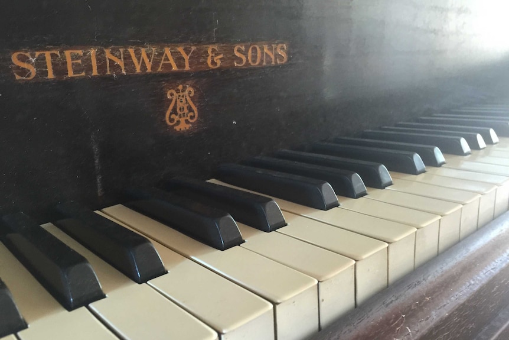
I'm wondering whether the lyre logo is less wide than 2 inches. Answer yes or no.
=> yes
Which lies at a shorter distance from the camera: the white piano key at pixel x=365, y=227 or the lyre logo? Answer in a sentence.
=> Of the lyre logo and the white piano key at pixel x=365, y=227, the one nearer the lens is the white piano key.
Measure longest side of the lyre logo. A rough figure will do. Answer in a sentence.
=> Measured along its longest side, the lyre logo is about 1 inch.
